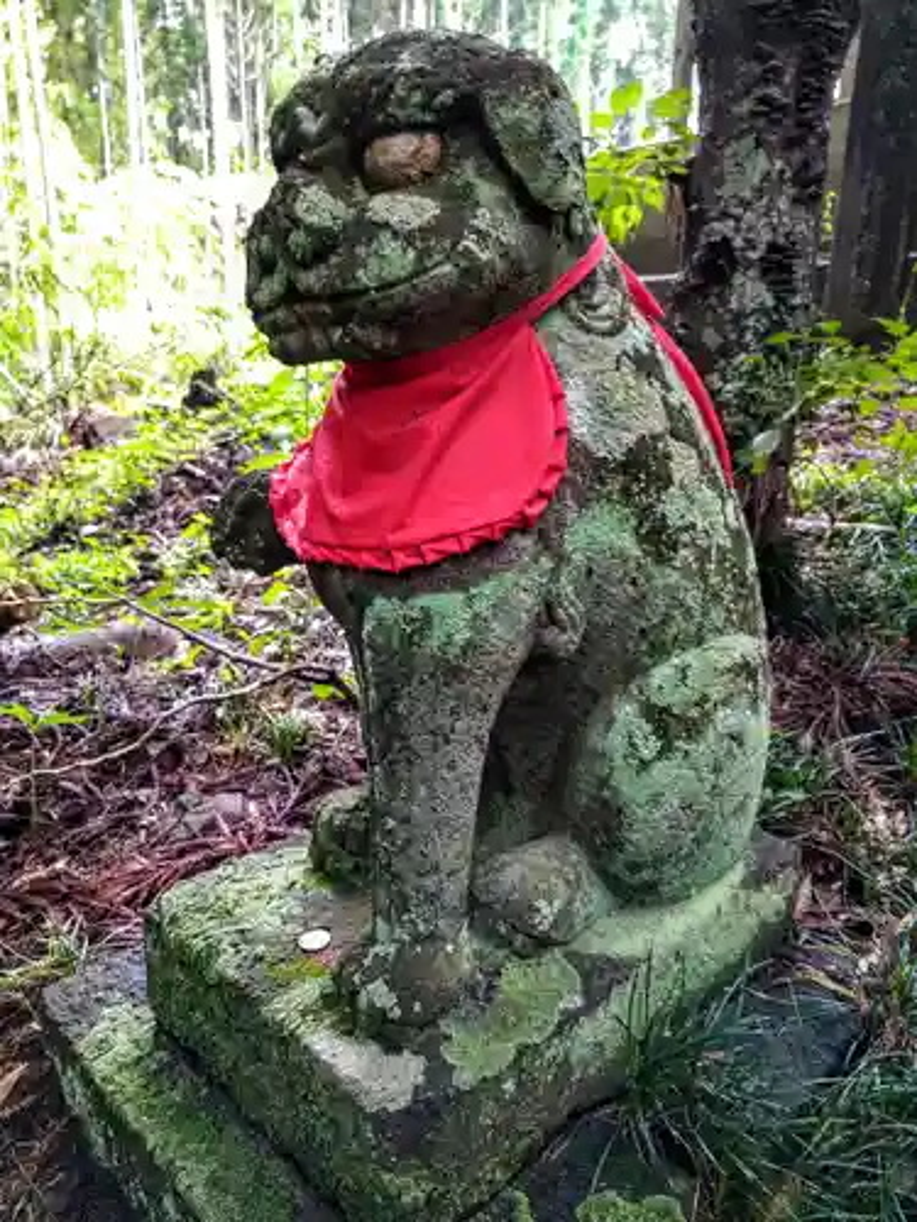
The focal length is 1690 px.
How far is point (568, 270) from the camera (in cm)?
117.3
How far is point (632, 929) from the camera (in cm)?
129.3
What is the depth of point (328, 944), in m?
1.30
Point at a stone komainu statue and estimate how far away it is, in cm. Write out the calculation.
Location: (495, 526)
Opposite edges: (414, 35), (568, 937)
Size in the image = √((568 − 414)² + (937 − 35)²) = 915 px
Physical size ≈ 62.8 cm
Depth = focal length × physical size ÷ size in the image = 1690 × 62.8 ÷ 915 = 116.0 cm
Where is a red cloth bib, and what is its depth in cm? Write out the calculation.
Location: (443, 443)
Opposite edges: (282, 531), (659, 326)
Size in the image = √((659 − 282)² + (531 − 326)²) = 429 px
Physical size ≈ 28.6 cm
Depth = focal length × physical size ÷ size in the image = 1690 × 28.6 ÷ 429 = 112.7 cm
